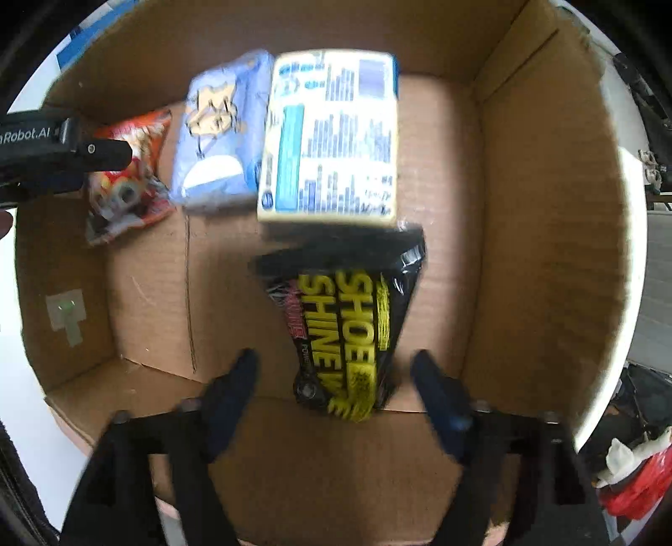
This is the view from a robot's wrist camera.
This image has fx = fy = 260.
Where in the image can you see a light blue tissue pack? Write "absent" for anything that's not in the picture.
x=222, y=134
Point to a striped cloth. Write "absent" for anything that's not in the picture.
absent
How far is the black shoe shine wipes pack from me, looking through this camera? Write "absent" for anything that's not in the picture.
14.1 cm
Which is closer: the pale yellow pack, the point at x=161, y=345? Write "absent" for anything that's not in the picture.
the pale yellow pack
